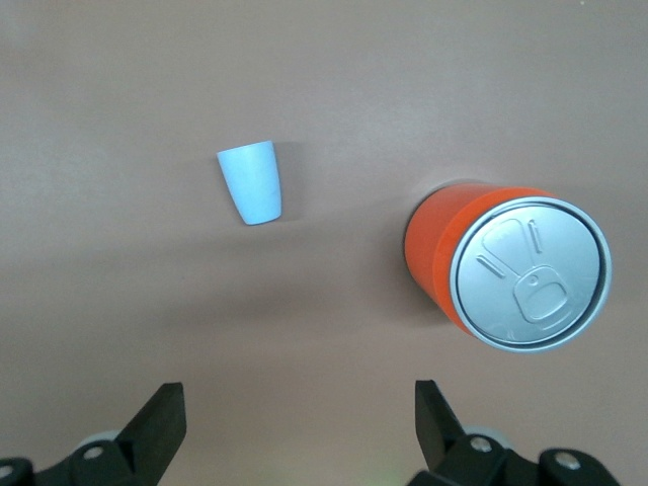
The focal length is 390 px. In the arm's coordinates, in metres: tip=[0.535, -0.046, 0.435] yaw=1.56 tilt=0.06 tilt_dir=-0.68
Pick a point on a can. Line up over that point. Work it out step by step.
Can: at (511, 260)
Spot straight below the gripper: (327, 236)
Error right in the image ≈ 0.192 m
Error up in the image ≈ 0.004 m
Image right, in the arm's axes = (cos(yaw), sin(yaw)) = (cos(1.56), sin(1.56)) = (0.011, 1.000)
Image up, in the arm's axes = (-sin(yaw), cos(yaw)) = (-1.000, 0.011)
Move = error right × image right + error up × image up = 0.192 × (0.011, 1.000) + 0.004 × (-1.000, 0.011) = (-0.002, 0.192) m
New position = tip + move = (0.535, -0.046) + (-0.002, 0.192) = (0.533, 0.146) m
Length of the move = √((-0.002)² + 0.192²) = 0.192 m
Already lined up (within 0.02 m)? 0.192 ≥ 0.02, so no
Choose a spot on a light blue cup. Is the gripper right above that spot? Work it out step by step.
Light blue cup: at (248, 166)
Spot straight below the gripper: (327, 236)
Error right in the image ≈ -0.101 m
Error up in the image ≈ 0.105 m
Image right, in the arm's axes = (cos(yaw), sin(yaw)) = (cos(1.56), sin(1.56)) = (0.011, 1.000)
Image up, in the arm's axes = (-sin(yaw), cos(yaw)) = (-1.000, 0.011)
Move = error right × image right + error up × image up = -0.101 × (0.011, 1.000) + 0.105 × (-1.000, 0.011) = (-0.106, -0.100) m
New position = tip + move = (0.535, -0.046) + (-0.106, -0.100) = (0.429, -0.146) m
Length of the move = √((-0.106)² + (-0.100)²) = 0.146 m
Lined up (within 0.02 m)? 0.146 ≥ 0.02, so no
